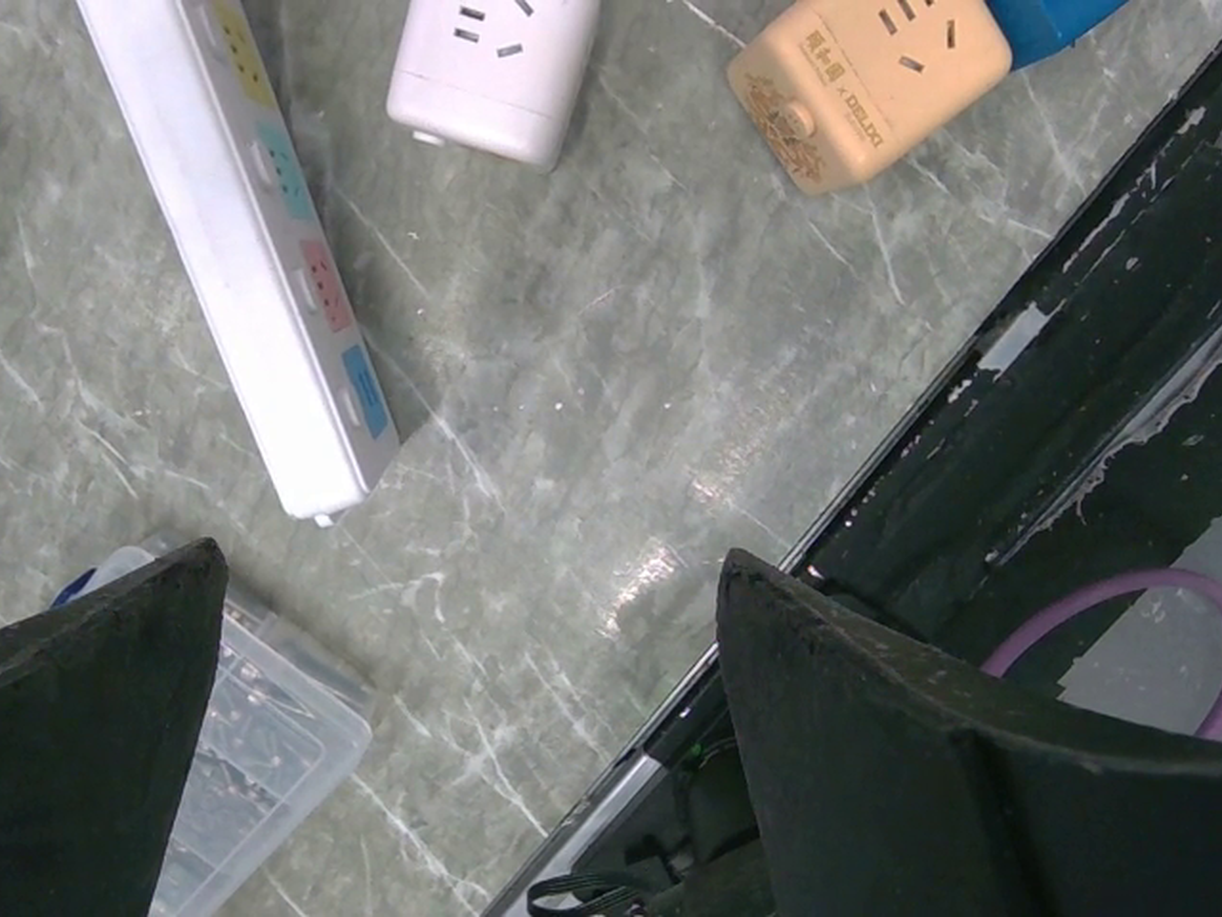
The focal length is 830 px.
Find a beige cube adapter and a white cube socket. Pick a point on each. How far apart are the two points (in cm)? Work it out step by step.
Beige cube adapter: at (862, 71), depth ≈ 24.5 cm
White cube socket: at (491, 52), depth ≈ 25.5 cm
Difference across the image ≈ 11.2 cm
Depth difference = 25.5 - 24.5 = 1.0 cm
Distance = sqrt(difference across the image^2 + depth difference^2) = sqrt(11.2^2 + 1.0^2) = 11.2 cm
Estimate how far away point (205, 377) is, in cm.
35.2
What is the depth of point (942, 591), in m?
0.348
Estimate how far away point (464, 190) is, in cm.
32.2
